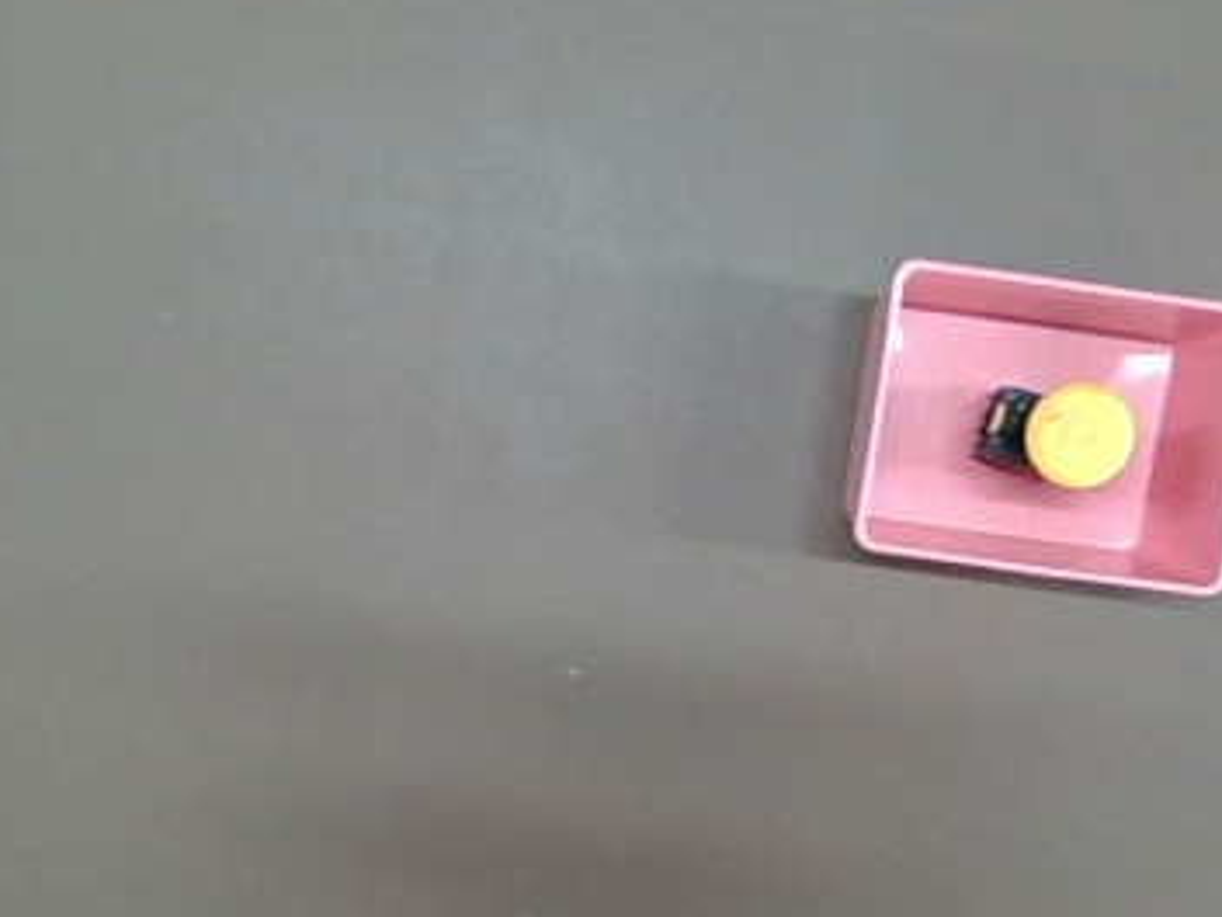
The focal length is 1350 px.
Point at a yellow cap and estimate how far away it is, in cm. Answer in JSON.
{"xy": [1081, 425], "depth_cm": 49.1}
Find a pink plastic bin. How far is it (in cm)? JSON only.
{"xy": [966, 331], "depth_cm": 56.6}
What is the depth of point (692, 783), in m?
0.593
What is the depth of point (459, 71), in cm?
55.5
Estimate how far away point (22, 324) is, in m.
0.569
